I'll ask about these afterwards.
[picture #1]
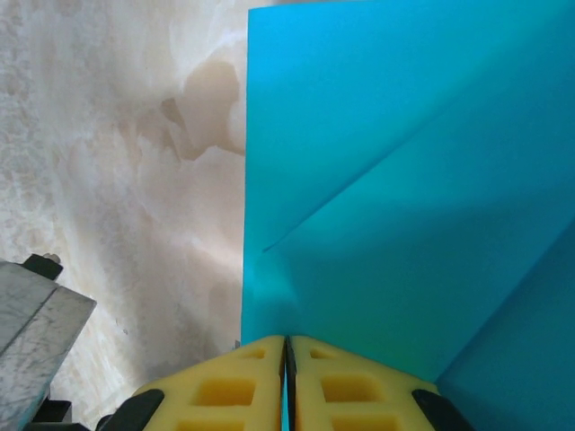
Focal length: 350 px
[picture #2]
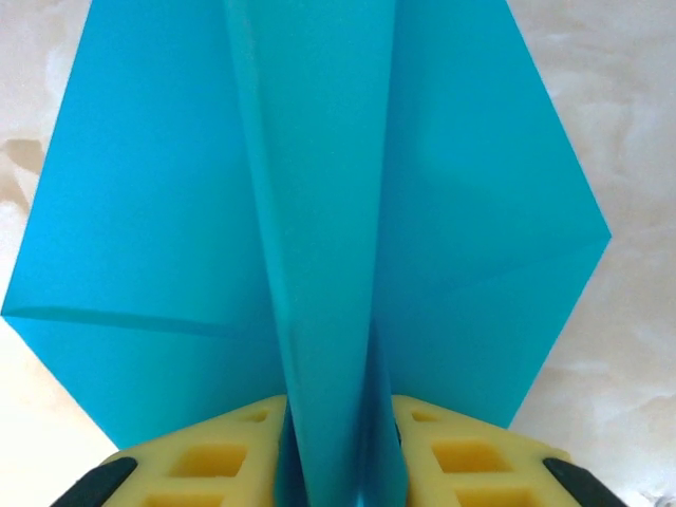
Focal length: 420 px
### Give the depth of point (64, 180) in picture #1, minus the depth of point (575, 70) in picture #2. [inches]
4

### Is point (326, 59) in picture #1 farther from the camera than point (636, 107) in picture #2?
no

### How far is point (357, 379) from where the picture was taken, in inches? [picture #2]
3

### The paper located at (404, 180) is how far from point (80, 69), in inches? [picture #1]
6

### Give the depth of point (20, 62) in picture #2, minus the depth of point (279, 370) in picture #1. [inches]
1

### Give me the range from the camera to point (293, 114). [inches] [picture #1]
3

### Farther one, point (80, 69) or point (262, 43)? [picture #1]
point (80, 69)

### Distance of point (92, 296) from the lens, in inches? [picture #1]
8

